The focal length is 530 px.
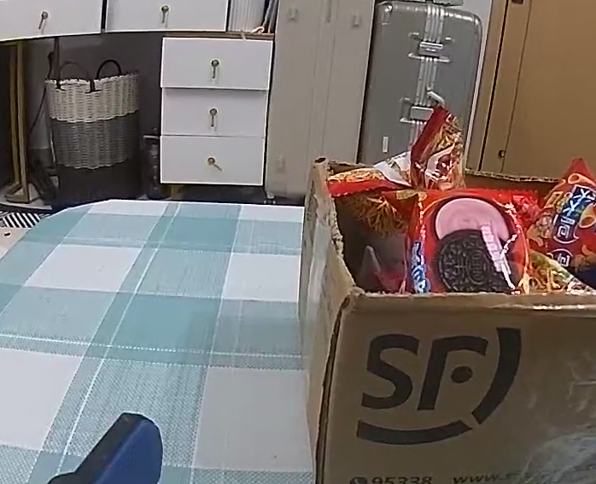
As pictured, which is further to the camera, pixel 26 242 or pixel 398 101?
pixel 398 101

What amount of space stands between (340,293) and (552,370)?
3.91 inches

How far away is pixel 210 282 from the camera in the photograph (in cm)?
46.7

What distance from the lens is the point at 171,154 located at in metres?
2.085

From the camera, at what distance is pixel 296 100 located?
198.5 centimetres

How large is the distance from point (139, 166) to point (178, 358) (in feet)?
6.713

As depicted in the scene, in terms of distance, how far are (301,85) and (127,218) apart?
4.935 ft

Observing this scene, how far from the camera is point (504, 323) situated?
0.194 m

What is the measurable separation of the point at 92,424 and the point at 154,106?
2.103 metres

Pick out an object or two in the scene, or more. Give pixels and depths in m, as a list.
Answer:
- Oreo pack (468, 254): 0.223 m
- tall red-and-yellow bag (438, 152): 0.312 m
- teal-and-white checked tablecloth (242, 331): 0.398 m
- cardboard SF Express box (523, 399): 0.210 m
- red chip bag (587, 224): 0.299 m

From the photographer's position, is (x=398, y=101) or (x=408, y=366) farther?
(x=398, y=101)

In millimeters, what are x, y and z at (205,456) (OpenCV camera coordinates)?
(-56, 120, 280)

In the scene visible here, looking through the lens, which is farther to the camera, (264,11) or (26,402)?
(264,11)

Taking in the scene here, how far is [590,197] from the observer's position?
312mm

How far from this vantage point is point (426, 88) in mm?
1961

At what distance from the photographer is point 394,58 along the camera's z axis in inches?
75.36

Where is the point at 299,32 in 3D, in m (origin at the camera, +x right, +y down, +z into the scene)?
(-0.015, -0.794, 1.883)

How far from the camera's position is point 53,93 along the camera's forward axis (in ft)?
6.487
